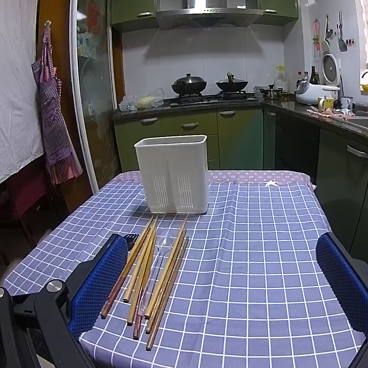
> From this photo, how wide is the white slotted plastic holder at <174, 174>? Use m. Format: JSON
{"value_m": 0.143}
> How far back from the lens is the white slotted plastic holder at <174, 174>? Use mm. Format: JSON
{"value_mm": 463}
